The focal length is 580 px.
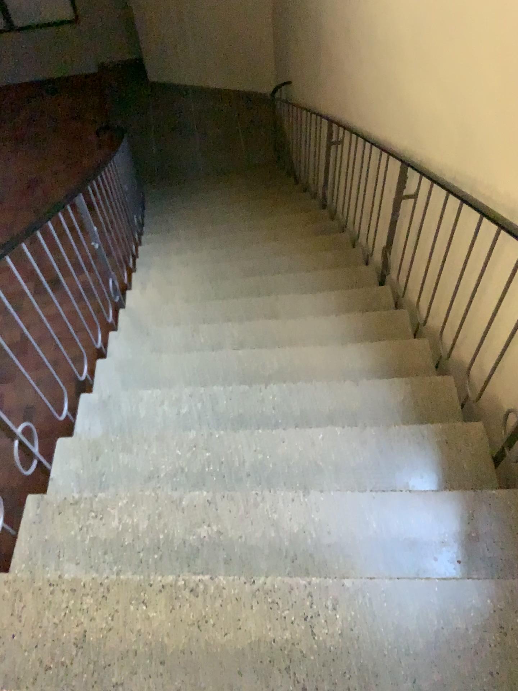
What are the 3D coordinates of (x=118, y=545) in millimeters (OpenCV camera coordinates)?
(-425, 631, 1765)

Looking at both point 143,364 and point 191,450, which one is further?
point 143,364

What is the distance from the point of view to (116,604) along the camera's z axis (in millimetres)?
1546

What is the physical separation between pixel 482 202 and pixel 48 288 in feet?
5.76

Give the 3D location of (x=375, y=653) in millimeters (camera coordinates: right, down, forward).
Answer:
(295, 791, 1453)

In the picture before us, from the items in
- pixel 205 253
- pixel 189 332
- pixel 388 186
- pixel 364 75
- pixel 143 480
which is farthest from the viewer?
pixel 205 253

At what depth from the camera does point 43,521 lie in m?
1.87

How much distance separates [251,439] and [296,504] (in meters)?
0.39

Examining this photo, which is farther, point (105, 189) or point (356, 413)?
point (105, 189)

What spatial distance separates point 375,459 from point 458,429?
0.36 m

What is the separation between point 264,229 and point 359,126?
1.15 metres

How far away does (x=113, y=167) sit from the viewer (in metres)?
3.83

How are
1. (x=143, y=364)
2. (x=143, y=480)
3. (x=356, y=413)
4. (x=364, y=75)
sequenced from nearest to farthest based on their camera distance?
(x=143, y=480) → (x=356, y=413) → (x=143, y=364) → (x=364, y=75)

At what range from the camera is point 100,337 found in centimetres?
300

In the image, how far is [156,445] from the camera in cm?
222

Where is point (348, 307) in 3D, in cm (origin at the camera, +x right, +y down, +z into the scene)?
(51, -17, 327)

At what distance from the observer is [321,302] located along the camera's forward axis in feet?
11.1

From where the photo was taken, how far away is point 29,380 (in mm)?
2031

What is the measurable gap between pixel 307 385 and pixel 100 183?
1868 millimetres

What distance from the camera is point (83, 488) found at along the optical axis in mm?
1996

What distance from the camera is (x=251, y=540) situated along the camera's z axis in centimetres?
175

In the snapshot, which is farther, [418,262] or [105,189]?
[105,189]

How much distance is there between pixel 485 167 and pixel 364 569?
5.09ft
